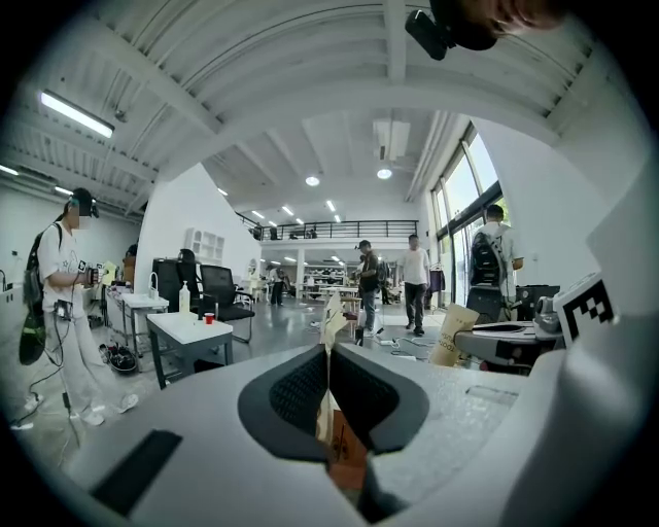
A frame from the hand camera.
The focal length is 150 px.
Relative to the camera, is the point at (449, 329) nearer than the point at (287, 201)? Yep.
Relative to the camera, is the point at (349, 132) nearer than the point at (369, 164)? Yep.
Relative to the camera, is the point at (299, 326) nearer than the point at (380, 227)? Yep.
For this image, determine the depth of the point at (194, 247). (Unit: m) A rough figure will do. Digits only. 2.9
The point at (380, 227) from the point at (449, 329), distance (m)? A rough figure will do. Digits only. 6.6
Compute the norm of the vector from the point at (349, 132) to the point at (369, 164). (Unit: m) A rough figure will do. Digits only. 1.6
